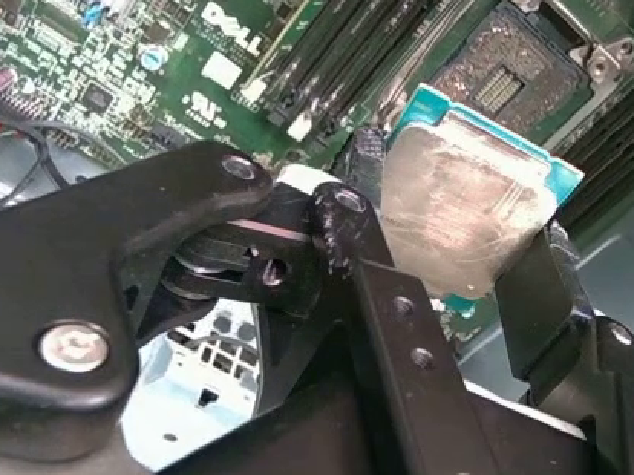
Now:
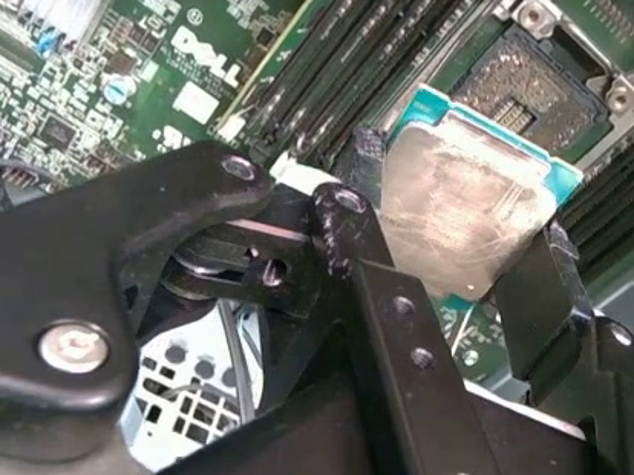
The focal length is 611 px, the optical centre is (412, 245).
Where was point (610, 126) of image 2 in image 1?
[591, 92]
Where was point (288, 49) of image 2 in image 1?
[306, 20]
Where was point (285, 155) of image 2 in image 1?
[301, 117]
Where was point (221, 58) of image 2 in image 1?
[244, 30]
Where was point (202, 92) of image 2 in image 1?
[228, 61]
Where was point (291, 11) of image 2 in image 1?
out of view
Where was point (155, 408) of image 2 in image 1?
[179, 353]
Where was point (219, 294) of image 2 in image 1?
on the gripper
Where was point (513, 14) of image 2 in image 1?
out of view
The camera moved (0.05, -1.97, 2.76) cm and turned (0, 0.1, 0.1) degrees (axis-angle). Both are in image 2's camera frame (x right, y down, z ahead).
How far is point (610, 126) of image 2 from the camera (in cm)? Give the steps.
Match in image 1: (591, 92)
Lens distortion: small
Corrected for the turn = (591, 92) rotated by (0, -0.1, -0.1) degrees = (590, 92)
Parallax in y = 92 − 126 = -34 px
Pixels from centre = 92 − 245 = -153 px
Depth = (focal length × move down − pixels from centre × move ahead) ÷ parallax = (611 × (-1.97) − (-153) × 2.76) ÷ (-34) = (-1203.67 − (-422.28)) ÷ (-34) = -781.39 ÷ (-34) = 23.0 cm
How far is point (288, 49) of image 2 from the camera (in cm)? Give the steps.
Match in image 1: (306, 20)
Lens distortion: small
Corrected for the turn = (306, 20) rotated by (0, -0.1, -0.1) degrees = (305, 20)
Parallax in y = 20 − 49 = -29 px
Pixels from centre = 20 − 245 = -225 px
Depth = (focal length × move down − pixels from centre × move ahead) ÷ parallax = (611 × (-1.97) − (-225) × 2.76) ÷ (-29) = (-1203.67 − (-621)) ÷ (-29) = -582.67 ÷ (-29) = 20.1 cm
